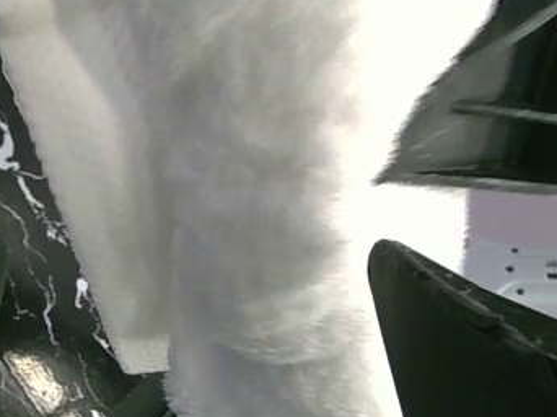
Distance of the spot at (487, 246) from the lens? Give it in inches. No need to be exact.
20
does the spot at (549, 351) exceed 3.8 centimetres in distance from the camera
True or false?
true
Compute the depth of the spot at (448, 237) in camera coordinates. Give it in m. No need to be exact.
0.20
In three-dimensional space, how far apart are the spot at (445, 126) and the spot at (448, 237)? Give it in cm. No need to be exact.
4
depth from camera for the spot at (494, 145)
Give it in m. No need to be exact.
0.19
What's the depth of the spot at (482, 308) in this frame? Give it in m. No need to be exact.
0.10
